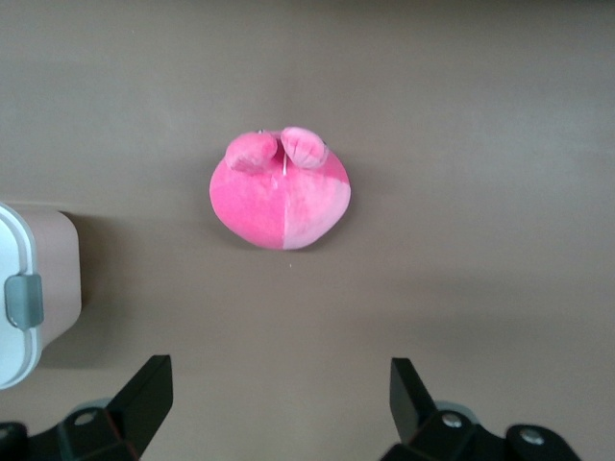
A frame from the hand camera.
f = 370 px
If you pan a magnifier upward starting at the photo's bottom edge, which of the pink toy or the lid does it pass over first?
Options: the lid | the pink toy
the lid
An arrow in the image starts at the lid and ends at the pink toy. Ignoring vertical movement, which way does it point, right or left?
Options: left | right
right
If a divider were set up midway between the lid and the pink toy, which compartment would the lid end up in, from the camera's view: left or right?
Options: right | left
left
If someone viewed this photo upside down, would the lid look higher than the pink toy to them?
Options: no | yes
yes
